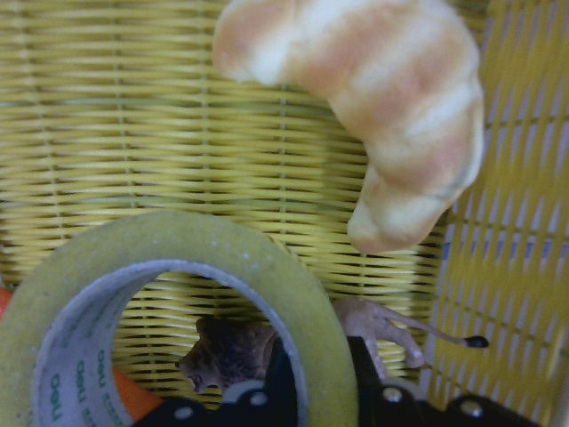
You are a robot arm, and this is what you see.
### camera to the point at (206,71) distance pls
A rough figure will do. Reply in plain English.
I'd say 6 inches.

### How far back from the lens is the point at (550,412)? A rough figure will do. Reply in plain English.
I'd say 6 inches.

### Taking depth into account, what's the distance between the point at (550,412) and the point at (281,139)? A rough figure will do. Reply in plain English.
6 inches or so.

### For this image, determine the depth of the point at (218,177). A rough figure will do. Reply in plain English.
I'd estimate 7 inches.

